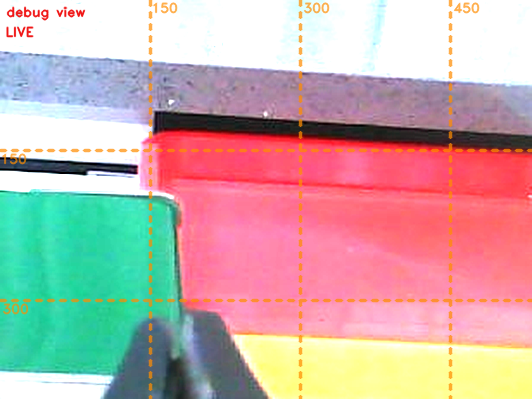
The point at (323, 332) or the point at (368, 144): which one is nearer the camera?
The point at (323, 332)
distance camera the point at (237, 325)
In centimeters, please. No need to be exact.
41 centimetres
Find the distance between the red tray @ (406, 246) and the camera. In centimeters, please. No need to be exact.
57 centimetres
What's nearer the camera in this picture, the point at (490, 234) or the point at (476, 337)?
The point at (476, 337)
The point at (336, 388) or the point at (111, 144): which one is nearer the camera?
The point at (336, 388)
